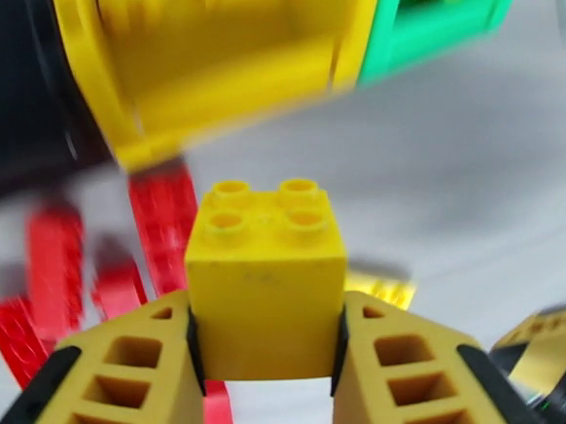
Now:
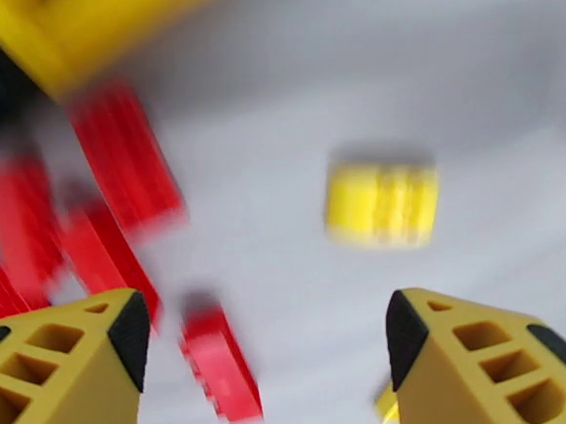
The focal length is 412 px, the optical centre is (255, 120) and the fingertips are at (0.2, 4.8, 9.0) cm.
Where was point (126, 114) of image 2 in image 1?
[183, 194]
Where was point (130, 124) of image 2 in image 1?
[185, 204]
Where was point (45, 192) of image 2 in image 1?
[81, 250]
